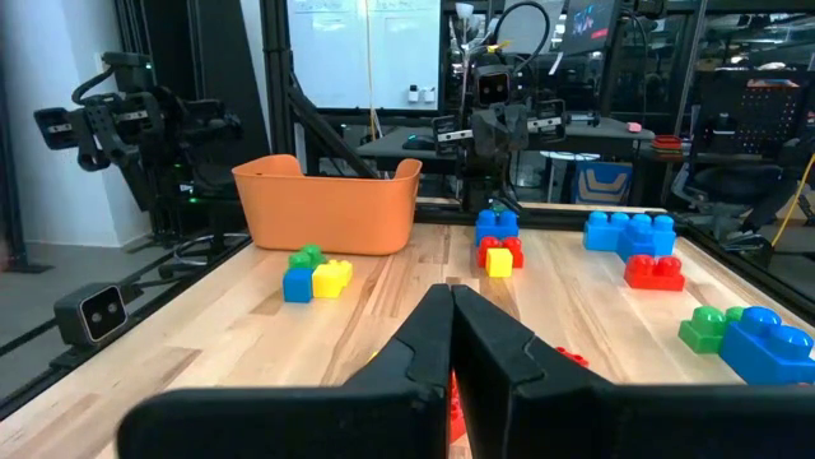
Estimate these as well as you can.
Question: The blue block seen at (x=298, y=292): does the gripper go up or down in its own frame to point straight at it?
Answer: Down

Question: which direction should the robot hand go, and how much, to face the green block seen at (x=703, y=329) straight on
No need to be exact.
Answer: 0.27 m right; 0.18 m down

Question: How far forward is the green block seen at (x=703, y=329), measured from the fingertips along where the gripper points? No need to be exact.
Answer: About 0.25 m

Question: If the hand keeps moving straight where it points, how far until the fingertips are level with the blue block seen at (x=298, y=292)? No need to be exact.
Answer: About 0.33 m

